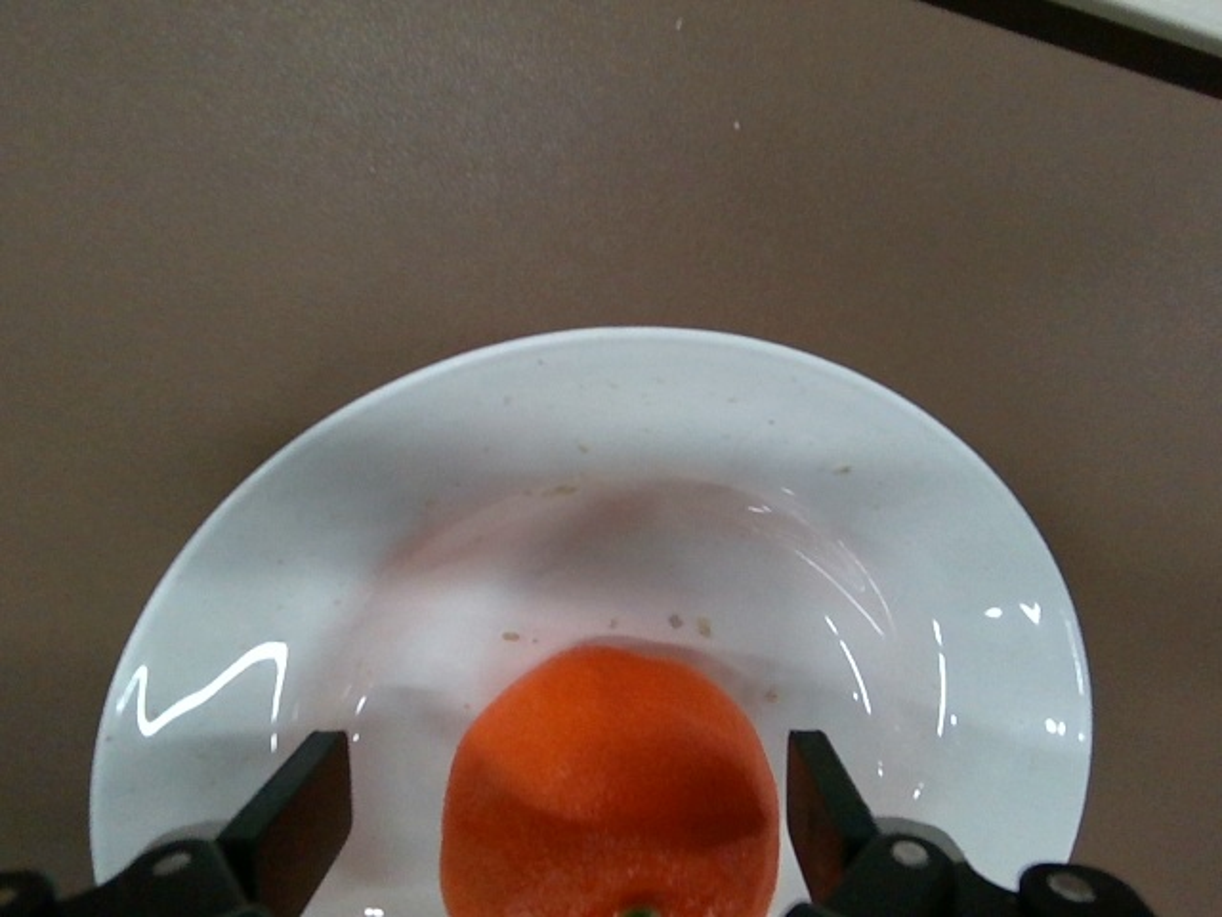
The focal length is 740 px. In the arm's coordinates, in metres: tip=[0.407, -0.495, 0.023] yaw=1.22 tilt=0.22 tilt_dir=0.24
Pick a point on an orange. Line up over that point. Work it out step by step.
Orange: pixel (613, 788)
Where the gripper would land: (570, 746)
Offset right in the picture: about 0.007 m
Offset up in the picture: about 0.008 m, after correcting for the viewing angle (in raw pixels, the point is below the landing spot)
Picture right, in the arm's axes = (cos(yaw), sin(yaw)) = (cos(1.22), sin(1.22)) = (0.344, 0.939)
Picture up, in the arm's axes = (-sin(yaw), cos(yaw)) = (-0.939, 0.344)
Move = offset right * picture right + offset up * picture up = 0.007 * (0.344, 0.939) + 0.008 * (-0.939, 0.344) = (-0.005, 0.009) m
Target = tip + move = (0.407, -0.495) + (-0.005, 0.009) = (0.402, -0.486) m
Distance to move = sqrt((-0.005)^2 + 0.009^2) = 0.010 m
Lined up before moving (within 0.02 m)? 0.010 < 0.02, so yes
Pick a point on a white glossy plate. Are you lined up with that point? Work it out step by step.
White glossy plate: pixel (722, 501)
Where the gripper would land: (570, 746)
Offset right in the picture: about 0.039 m
Offset up in the picture: about 0.048 m
Picture right, in the arm's axes = (cos(yaw), sin(yaw)) = (cos(1.22), sin(1.22)) = (0.344, 0.939)
Picture up, in the arm's axes = (-sin(yaw), cos(yaw)) = (-0.939, 0.344)
Move = offset right * picture right + offset up * picture up = 0.039 * (0.344, 0.939) + 0.048 * (-0.939, 0.344) = (-0.032, 0.053) m
Target = tip + move = (0.407, -0.495) + (-0.032, 0.053) = (0.375, -0.442) m
Distance to move = sqrt((-0.032)^2 + 0.053^2) = 0.062 m
Lined up (within 0.02 m)? 0.062 >= 0.02, so no
